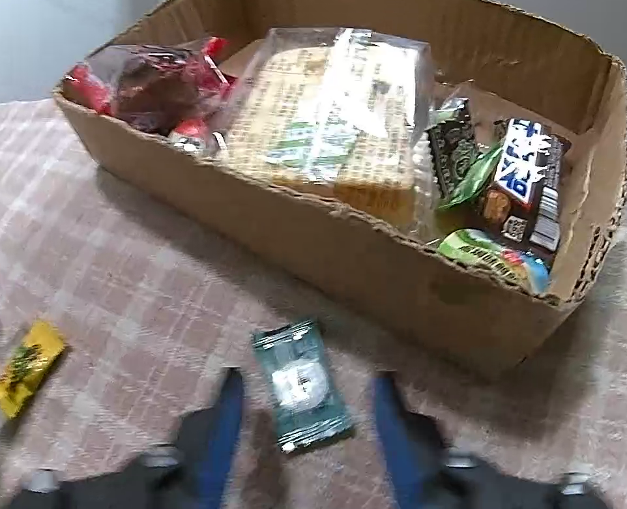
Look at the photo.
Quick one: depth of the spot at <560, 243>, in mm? around 137 mm
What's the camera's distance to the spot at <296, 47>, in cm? around 18.1 cm
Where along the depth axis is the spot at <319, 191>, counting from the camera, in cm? around 14.1 cm
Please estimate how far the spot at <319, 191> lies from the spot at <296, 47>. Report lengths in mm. around 90 mm
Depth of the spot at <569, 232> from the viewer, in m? around 0.134 m
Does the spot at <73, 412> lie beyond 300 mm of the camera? no
